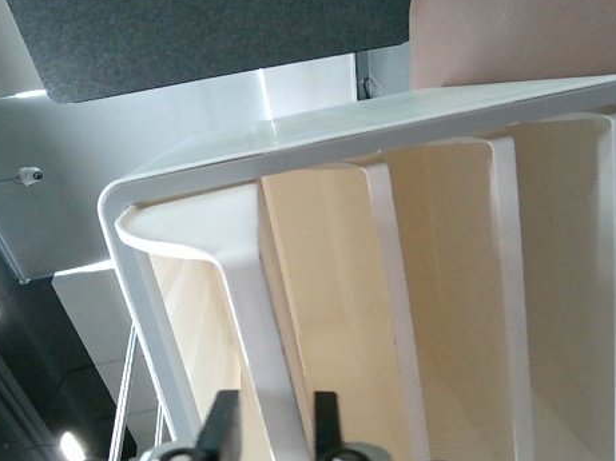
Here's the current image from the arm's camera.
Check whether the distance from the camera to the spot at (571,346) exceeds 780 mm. Nope.
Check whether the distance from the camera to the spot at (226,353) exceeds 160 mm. Yep.
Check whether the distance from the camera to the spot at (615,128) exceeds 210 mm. Yep.
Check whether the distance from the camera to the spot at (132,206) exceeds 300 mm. Nope.
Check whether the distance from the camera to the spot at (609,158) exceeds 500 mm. Nope.
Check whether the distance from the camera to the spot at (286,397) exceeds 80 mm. Yep.
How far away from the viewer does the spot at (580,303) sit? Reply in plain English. Its depth is about 330 mm.
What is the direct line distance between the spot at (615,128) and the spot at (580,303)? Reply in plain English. My estimate is 117 mm.
